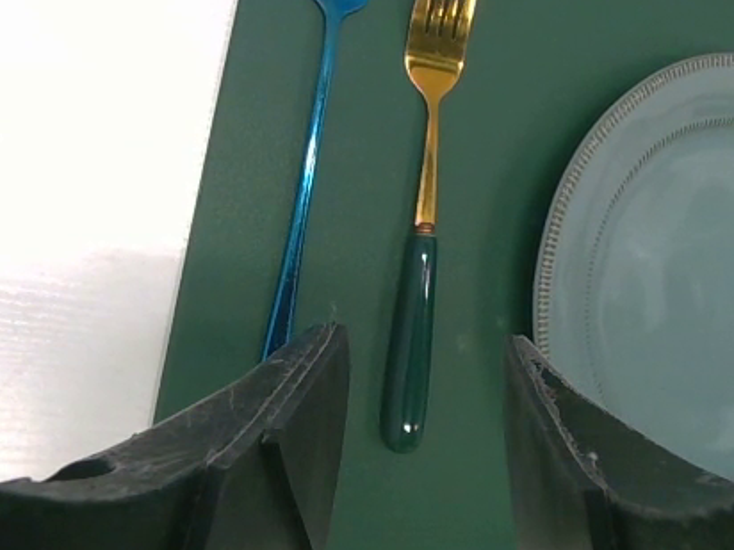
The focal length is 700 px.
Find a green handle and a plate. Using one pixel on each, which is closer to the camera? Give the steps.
Green handle: at (408, 360), depth ≈ 26.1 cm
Plate: at (720, 280), depth ≈ 32.2 cm
Depths: 26.1 < 32.2
Closer: green handle
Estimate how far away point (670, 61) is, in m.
0.315
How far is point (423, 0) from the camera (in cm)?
26.0
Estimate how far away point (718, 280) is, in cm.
32.2
